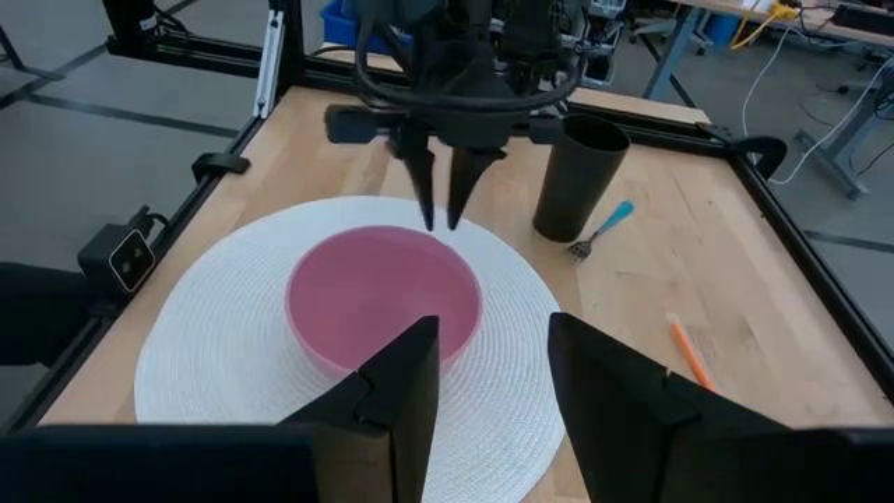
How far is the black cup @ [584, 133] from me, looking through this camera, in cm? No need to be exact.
approximately 49cm
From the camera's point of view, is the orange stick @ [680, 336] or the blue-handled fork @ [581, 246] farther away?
the blue-handled fork
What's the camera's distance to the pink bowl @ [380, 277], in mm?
approximately 402mm
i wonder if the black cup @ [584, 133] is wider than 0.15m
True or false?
false
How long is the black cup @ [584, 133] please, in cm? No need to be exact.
approximately 14cm
